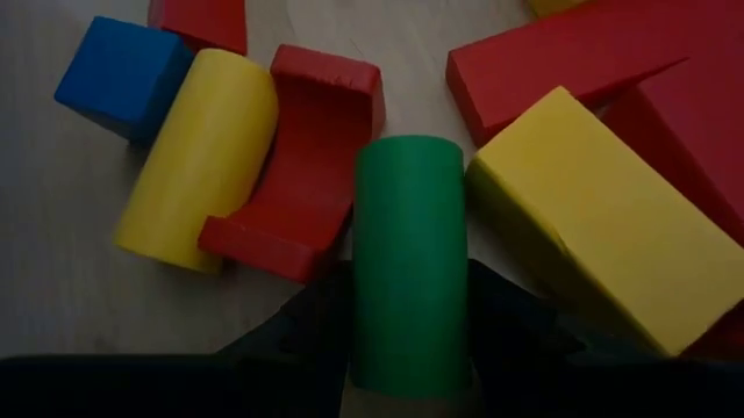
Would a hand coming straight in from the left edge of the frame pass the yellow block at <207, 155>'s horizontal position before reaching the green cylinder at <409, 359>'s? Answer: yes
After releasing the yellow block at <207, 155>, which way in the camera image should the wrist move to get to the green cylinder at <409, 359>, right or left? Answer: right
